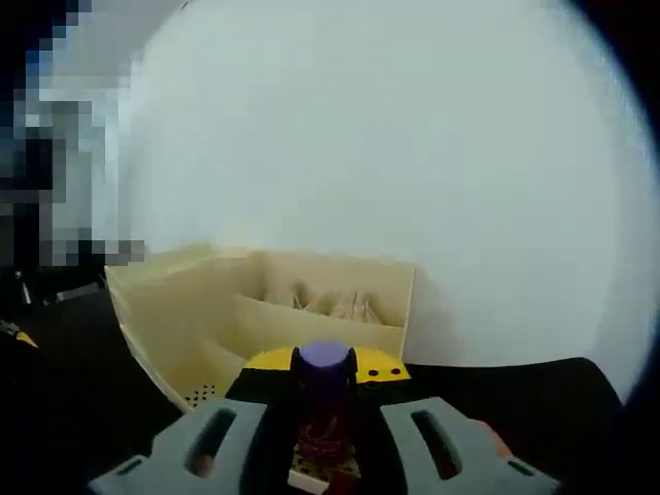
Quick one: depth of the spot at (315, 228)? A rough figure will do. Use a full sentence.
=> Looking through the camera, the spot at (315, 228) is about 11 inches away.
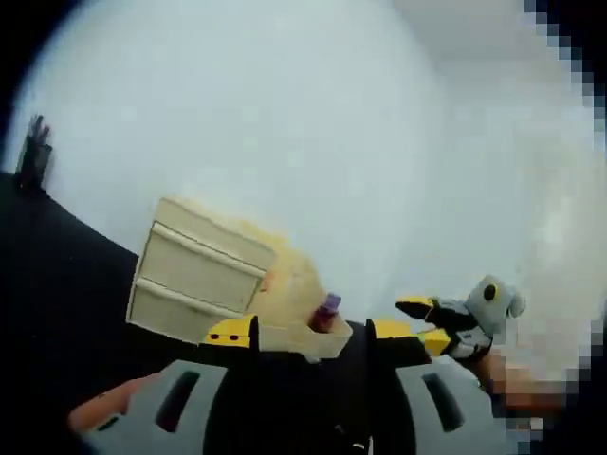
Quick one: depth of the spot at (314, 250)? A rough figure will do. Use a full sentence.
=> Looking through the camera, the spot at (314, 250) is about 20 inches away.
